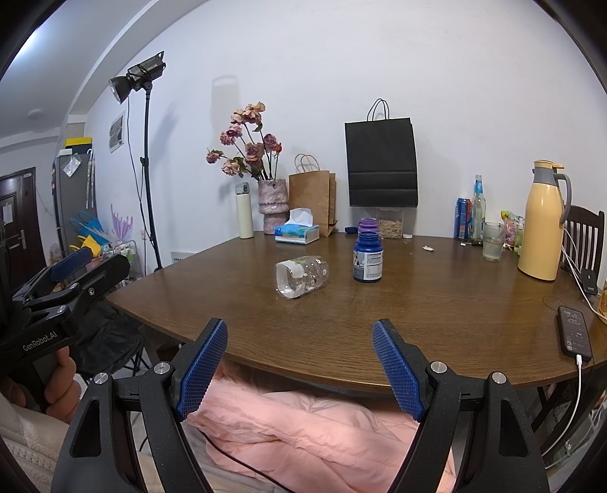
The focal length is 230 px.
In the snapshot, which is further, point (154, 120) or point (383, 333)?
point (154, 120)

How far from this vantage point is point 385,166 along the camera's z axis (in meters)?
0.731

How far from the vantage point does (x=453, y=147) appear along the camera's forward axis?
706mm

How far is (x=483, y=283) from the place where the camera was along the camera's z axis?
0.397 m

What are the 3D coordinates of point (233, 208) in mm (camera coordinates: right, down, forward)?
(-353, -258, 1177)

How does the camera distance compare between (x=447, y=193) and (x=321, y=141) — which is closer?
(x=447, y=193)

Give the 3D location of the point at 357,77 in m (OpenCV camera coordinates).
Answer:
(0.246, -0.765, 0.754)

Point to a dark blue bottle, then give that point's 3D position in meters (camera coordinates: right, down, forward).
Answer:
(368, 257), at (0.136, 0.001, 0.449)

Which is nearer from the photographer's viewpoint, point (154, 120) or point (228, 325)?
point (228, 325)

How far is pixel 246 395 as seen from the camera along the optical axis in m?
0.261

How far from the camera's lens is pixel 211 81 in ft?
3.261

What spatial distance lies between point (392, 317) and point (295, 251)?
44.1 centimetres

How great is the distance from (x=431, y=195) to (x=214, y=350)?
955 millimetres

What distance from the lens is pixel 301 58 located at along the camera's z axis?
802 mm

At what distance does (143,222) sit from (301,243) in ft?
4.786

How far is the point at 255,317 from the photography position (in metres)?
0.367

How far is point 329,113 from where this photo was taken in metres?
0.855

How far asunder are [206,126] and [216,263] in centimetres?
92.1
